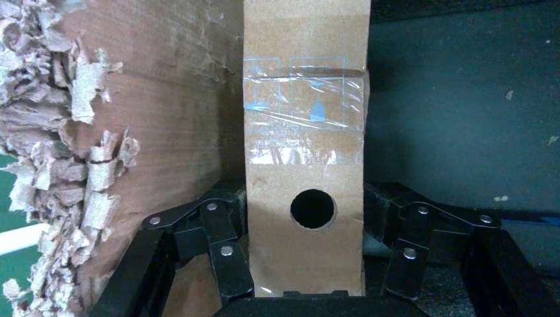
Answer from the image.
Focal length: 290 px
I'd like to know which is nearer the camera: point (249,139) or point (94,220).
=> Point (94,220)
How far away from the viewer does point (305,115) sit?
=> About 0.128 m
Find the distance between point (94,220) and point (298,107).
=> About 0.089 m
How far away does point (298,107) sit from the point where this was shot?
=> About 0.128 m
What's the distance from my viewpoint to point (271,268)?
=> About 0.137 m
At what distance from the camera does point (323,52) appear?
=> About 0.124 m
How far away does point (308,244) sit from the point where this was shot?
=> About 0.134 m
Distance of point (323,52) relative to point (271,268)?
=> About 0.102 m
